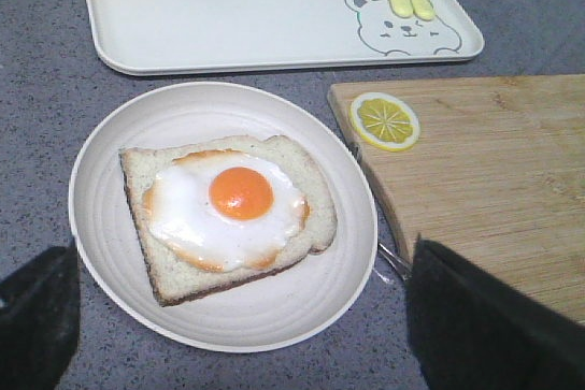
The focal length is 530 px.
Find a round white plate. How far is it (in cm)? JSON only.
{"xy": [275, 312], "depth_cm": 32.2}
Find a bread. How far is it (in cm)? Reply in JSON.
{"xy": [177, 283], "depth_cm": 30.4}
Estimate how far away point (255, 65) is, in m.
0.44
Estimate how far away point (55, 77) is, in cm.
39.8
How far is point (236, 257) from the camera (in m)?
0.32
